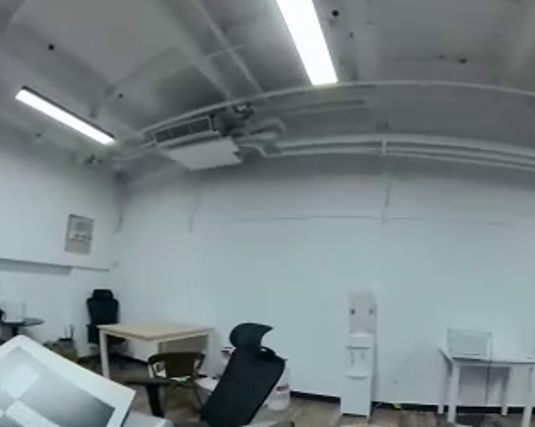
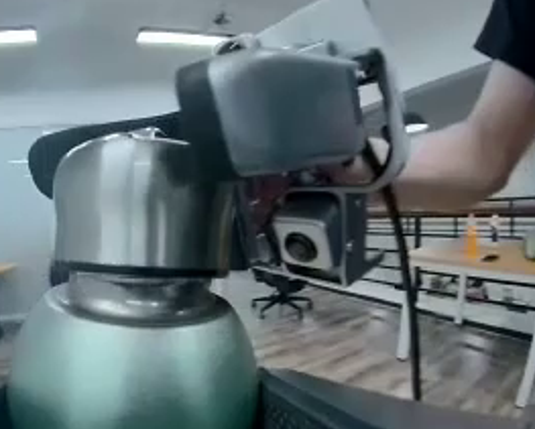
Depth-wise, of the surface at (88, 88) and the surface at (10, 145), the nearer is the surface at (10, 145).
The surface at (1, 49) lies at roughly 2.46 m from the camera.
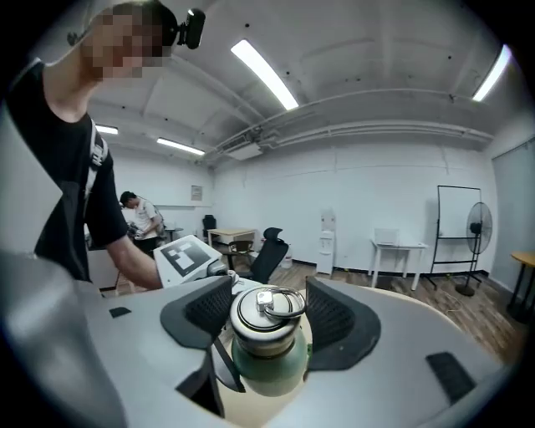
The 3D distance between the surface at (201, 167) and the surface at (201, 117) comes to 2.43 m.
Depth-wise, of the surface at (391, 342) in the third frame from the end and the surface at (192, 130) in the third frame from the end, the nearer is the surface at (391, 342) in the third frame from the end.
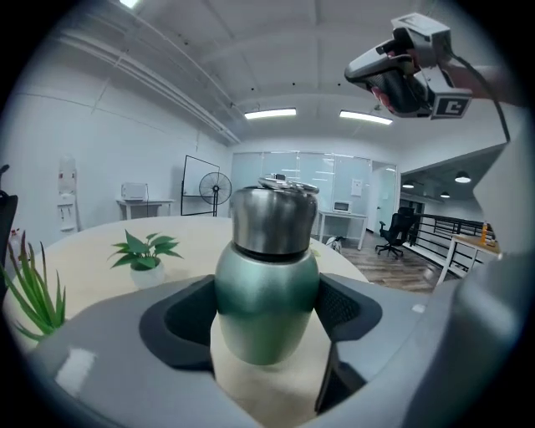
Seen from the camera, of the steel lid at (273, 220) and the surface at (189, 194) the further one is the surface at (189, 194).
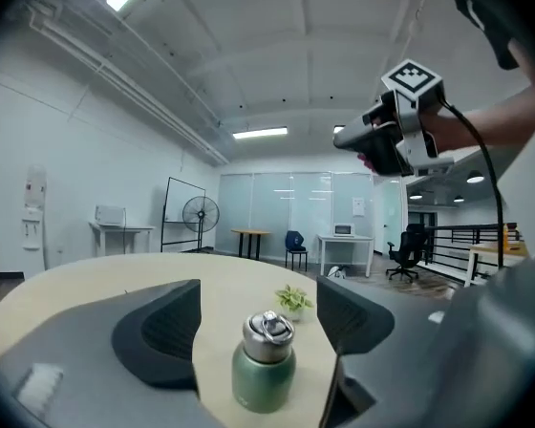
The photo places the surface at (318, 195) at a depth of 3.54 m.
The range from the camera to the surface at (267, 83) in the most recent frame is 2.26 m.
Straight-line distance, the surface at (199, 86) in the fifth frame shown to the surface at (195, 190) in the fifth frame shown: 2.32 m.
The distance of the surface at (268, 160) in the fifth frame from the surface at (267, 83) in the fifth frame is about 1.96 m.
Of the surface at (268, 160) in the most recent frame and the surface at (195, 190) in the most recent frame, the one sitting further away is the surface at (268, 160) in the most recent frame.
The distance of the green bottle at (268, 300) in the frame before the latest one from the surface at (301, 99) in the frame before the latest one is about 3.95 m.
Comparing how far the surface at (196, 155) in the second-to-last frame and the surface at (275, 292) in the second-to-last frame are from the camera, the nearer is the surface at (275, 292) in the second-to-last frame.
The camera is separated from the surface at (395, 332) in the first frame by 2.11 m.
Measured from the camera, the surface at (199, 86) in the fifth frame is 2.22 m away.
